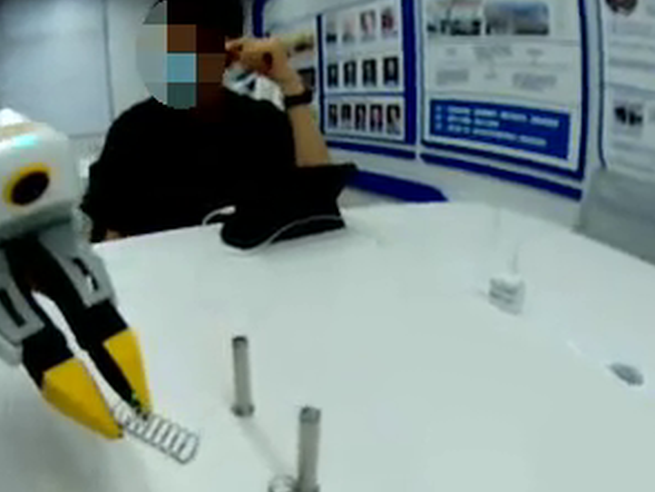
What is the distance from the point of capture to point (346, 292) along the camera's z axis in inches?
21.26

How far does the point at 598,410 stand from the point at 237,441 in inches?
11.55

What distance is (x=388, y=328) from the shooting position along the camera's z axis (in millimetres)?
454

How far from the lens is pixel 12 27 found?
3282 mm

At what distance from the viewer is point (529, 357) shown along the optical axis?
41.2 centimetres

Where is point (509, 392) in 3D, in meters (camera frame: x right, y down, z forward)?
(0.152, 0.110, 0.349)

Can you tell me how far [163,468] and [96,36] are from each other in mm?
4655

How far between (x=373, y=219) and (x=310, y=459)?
72.6cm

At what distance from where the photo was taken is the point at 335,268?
24.69 inches

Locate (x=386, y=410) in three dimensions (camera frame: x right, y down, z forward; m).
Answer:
(0.045, 0.116, 0.320)

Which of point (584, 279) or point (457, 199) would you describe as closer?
point (584, 279)

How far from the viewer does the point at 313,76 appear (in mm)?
3844

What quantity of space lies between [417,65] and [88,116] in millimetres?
2962

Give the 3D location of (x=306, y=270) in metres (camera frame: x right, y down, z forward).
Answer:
(-0.027, 0.032, 0.610)

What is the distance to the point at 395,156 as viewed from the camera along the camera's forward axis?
10.380 feet

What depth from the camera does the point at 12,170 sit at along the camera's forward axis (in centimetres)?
18.3

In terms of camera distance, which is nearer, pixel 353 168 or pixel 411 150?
pixel 353 168

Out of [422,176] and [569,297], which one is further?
[422,176]

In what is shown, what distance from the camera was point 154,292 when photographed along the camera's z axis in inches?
20.66

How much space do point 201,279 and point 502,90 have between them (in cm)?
227.8

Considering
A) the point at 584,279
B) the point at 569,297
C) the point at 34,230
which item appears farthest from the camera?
the point at 584,279

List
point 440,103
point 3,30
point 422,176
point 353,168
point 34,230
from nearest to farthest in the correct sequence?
point 34,230 → point 353,168 → point 440,103 → point 422,176 → point 3,30

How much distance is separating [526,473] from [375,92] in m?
3.22
